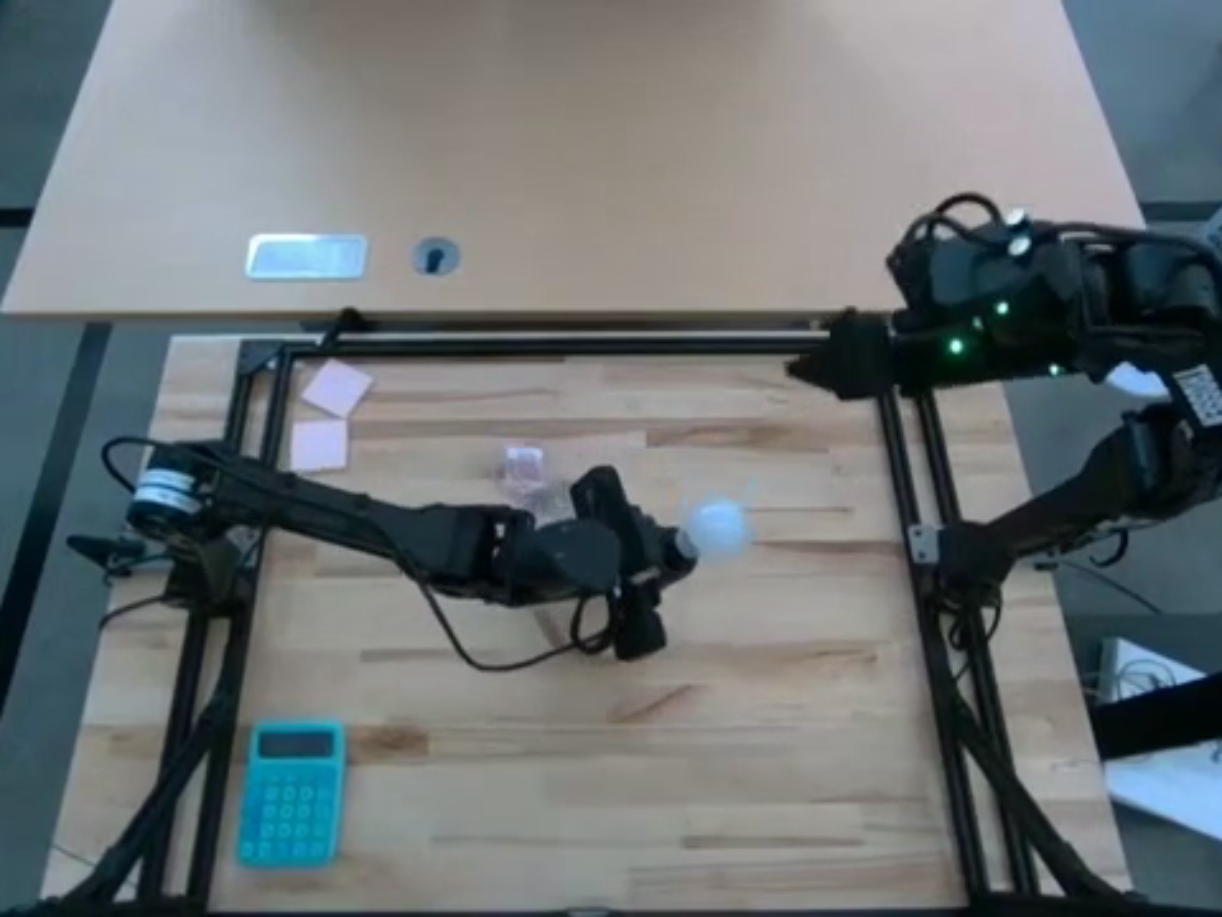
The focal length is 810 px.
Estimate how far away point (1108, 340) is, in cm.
49.5
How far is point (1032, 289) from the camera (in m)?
0.49
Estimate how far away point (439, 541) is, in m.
0.69
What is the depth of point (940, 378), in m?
0.59
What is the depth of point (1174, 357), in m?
0.49
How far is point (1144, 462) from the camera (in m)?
0.68
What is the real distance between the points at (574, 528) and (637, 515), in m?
0.09
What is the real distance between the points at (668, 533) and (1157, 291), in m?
0.47
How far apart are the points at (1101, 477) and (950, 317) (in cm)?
27.2
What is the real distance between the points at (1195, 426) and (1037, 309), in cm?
21.4
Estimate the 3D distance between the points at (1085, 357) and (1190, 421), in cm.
13.7
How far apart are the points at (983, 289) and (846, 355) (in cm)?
10.2
